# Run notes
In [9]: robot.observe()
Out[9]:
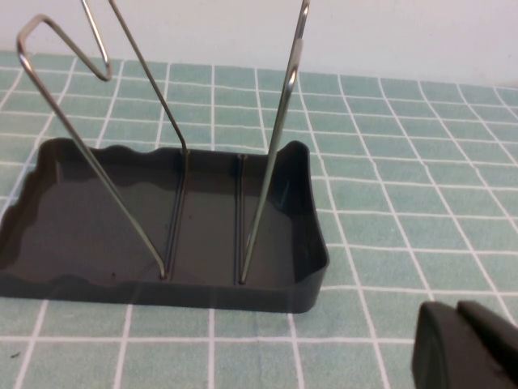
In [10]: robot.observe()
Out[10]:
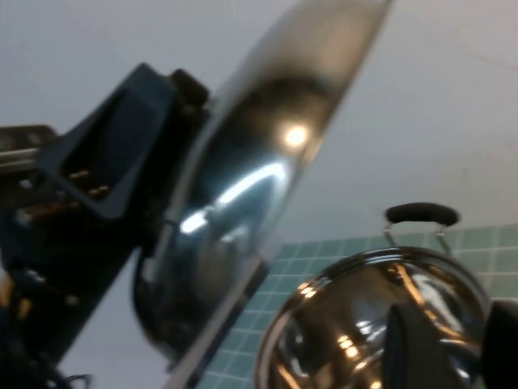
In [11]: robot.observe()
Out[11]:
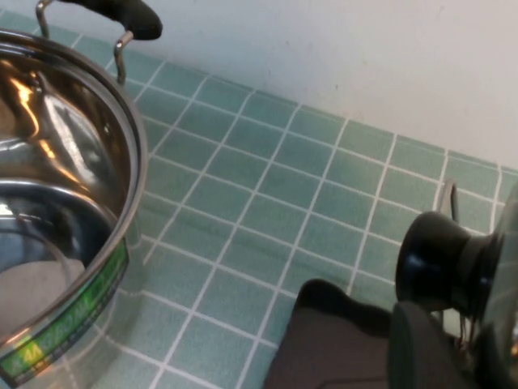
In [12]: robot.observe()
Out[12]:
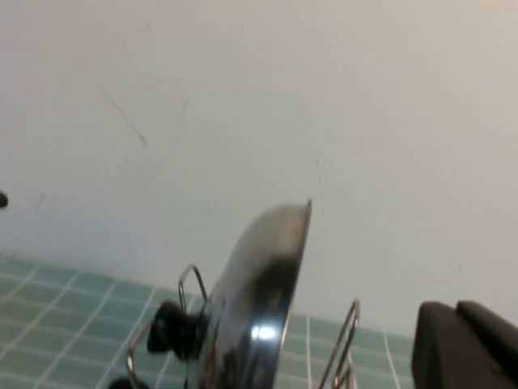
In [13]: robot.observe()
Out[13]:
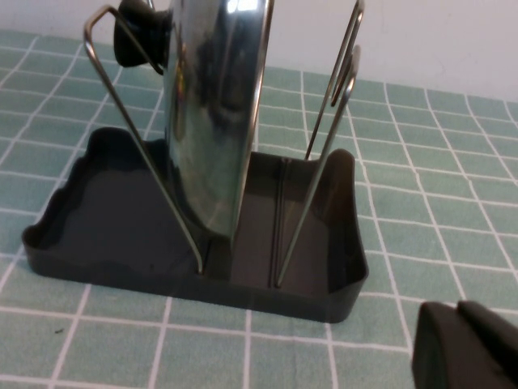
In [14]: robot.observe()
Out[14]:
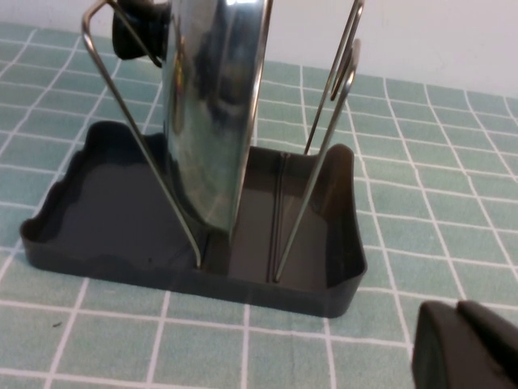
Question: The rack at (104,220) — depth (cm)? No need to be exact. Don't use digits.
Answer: forty centimetres

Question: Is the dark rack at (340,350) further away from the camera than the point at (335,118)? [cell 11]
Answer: nope

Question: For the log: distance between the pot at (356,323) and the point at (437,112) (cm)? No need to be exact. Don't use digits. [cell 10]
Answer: twenty-eight centimetres

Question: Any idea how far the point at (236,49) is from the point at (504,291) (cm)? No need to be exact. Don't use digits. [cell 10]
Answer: forty-four centimetres

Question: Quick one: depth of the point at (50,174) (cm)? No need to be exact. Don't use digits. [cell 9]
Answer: forty-five centimetres

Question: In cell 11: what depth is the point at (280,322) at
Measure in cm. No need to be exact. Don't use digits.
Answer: thirty-eight centimetres

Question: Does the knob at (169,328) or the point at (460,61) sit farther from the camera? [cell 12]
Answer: the point at (460,61)

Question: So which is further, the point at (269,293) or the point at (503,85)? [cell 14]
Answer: the point at (503,85)

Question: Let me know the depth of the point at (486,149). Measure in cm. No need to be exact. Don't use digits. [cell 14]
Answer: fifty-nine centimetres

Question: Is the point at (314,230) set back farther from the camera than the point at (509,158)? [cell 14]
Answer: nope

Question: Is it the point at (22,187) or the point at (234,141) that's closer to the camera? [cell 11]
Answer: the point at (22,187)

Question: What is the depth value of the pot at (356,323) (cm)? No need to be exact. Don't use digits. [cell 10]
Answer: fifty-six centimetres

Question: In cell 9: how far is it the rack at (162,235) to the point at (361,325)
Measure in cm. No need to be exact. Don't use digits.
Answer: eighteen centimetres

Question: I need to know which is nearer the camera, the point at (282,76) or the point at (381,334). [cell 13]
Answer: the point at (381,334)

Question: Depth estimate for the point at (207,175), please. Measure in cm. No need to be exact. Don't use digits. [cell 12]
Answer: sixty-one centimetres

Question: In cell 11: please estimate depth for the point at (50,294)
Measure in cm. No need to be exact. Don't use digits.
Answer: thirty-seven centimetres

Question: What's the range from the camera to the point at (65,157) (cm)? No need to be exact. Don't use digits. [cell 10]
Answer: twenty-two centimetres

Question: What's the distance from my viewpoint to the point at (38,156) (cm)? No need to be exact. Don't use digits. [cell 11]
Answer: thirty-eight centimetres

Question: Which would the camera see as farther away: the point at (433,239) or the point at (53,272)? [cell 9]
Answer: the point at (433,239)

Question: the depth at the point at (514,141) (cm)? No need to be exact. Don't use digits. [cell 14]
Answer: sixty-two centimetres

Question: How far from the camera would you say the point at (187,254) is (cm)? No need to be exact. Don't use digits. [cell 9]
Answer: forty centimetres

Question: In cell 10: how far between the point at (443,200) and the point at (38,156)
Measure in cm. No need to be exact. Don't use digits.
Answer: sixty-two centimetres

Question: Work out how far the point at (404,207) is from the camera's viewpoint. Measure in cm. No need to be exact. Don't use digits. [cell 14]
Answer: forty-eight centimetres

